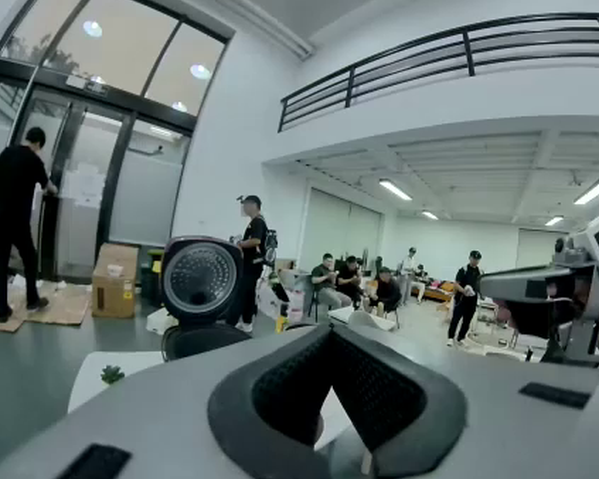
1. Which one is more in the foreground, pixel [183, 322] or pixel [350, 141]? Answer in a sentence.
It looks like pixel [183, 322] is nearer.
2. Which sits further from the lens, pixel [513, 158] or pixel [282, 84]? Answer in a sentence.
That would be pixel [282, 84].
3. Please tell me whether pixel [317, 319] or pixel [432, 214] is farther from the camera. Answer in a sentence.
Pixel [432, 214] is the more distant one.
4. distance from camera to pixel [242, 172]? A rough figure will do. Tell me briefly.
About 11 feet from the camera.
